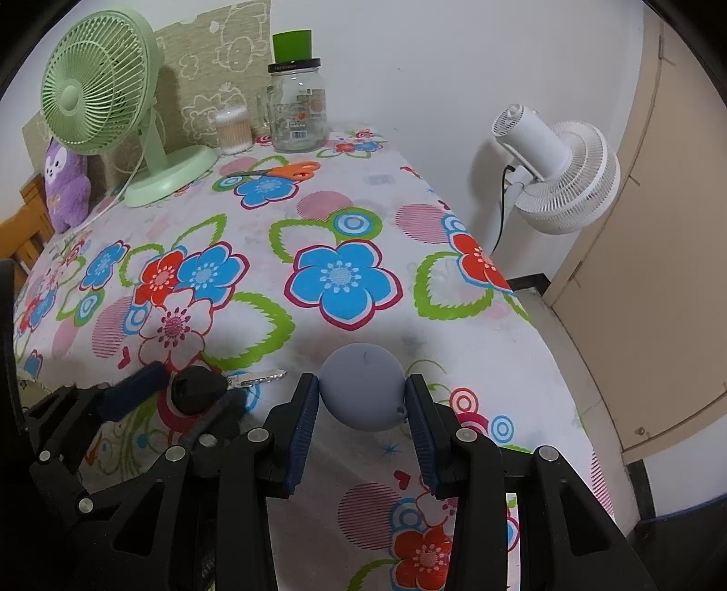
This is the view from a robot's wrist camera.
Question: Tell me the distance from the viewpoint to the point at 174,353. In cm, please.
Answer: 15.9 cm

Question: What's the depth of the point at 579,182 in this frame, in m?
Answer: 0.354 m

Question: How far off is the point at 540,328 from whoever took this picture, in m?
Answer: 1.039 m

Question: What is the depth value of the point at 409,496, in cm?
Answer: 11.4 cm

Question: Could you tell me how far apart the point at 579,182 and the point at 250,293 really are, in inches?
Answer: 21.7 in

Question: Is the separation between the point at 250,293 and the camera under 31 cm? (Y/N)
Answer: Y

